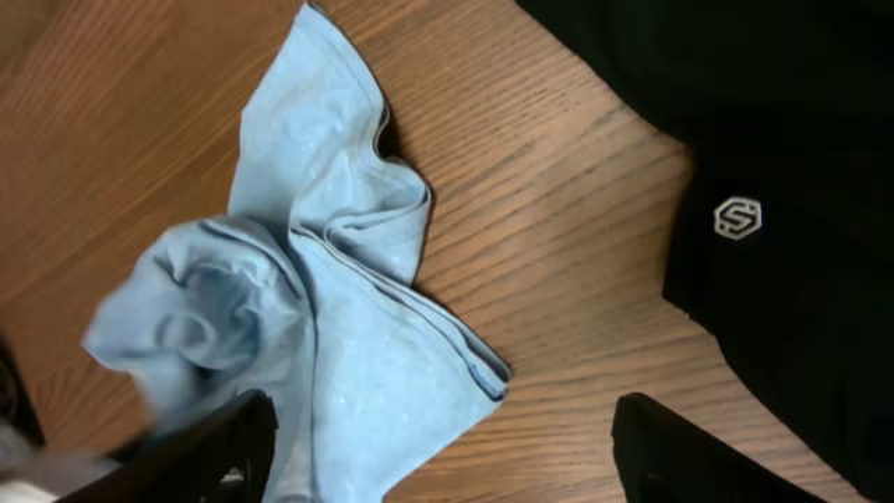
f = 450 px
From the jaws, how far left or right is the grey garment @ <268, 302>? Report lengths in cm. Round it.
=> 11 centimeters to the left
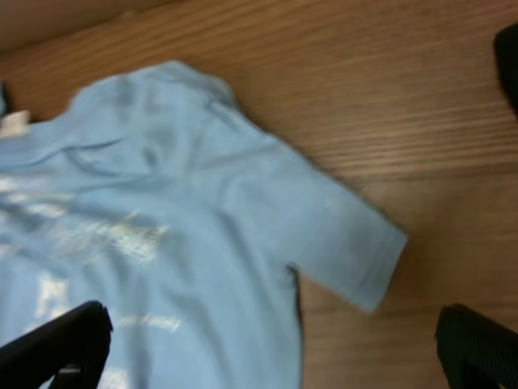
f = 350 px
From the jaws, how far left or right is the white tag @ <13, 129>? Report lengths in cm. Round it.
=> 24 centimeters to the left
